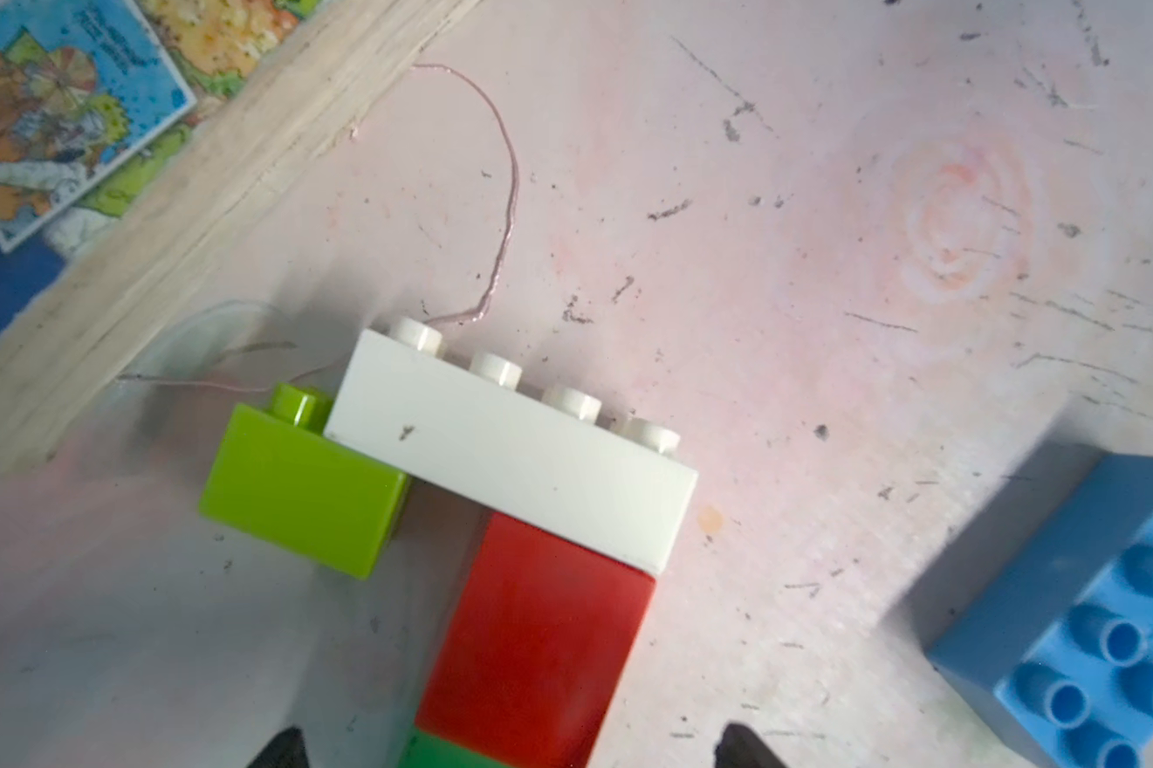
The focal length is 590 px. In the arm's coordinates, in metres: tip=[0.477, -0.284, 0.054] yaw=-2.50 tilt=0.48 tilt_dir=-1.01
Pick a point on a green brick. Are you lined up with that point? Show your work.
Green brick: pixel (295, 490)
Spot straight below the gripper: (510, 704)
Gap right in the image ~ -0.037 m
Gap up in the image ~ 0.035 m
Image right, in the arm's axes = (cos(yaw), sin(yaw)) = (cos(-2.50), sin(-2.50)) = (-0.801, -0.598)
Image up, in the arm's axes = (-sin(yaw), cos(yaw)) = (0.598, -0.801)
Move = gap right * image right + gap up * image up = -0.037 * (-0.801, -0.598) + 0.035 * (0.598, -0.801) = (0.051, -0.006) m
New position = tip + move = (0.477, -0.284) + (0.051, -0.006) = (0.528, -0.290) m
Length of the move = sqrt(0.051**2 + (-0.006)**2) = 0.051 m
Lined up (within 0.02 m)? 0.051 >= 0.02, so no
